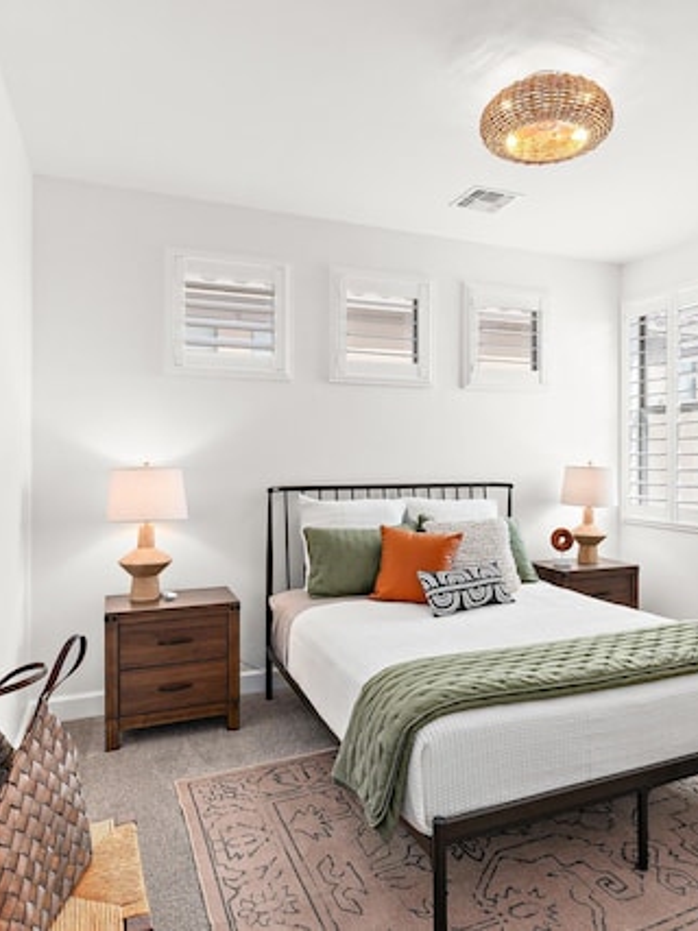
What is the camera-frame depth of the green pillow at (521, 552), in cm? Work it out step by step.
Edge pixels: (507, 519), (534, 583)
Real size parallel to the image plane: about 40.3 cm
Size in pixels = sqrt((534 - 507)^2 + (583 - 519)^2) = 69 px
Focal length: about 690 px
Depth = focal length * real size / size in pixels = 690 * 40.3 / 69 = 403.0 cm
